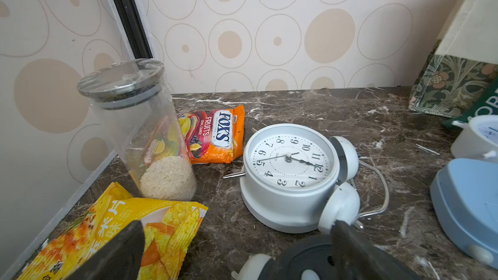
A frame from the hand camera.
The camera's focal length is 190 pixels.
Operator: Are my finger tips less than 2 inches off from the yellow crisp bag at (171, 220)?
Robot: nope
